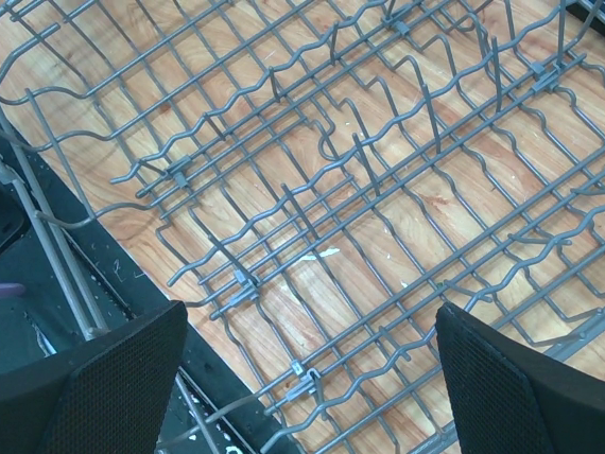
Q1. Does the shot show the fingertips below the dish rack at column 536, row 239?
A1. yes

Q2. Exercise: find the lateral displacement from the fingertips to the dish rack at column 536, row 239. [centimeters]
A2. 15.9 right

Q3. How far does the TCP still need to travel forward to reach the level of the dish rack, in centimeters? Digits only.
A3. 14.3

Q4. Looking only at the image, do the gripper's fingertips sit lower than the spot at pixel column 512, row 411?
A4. no

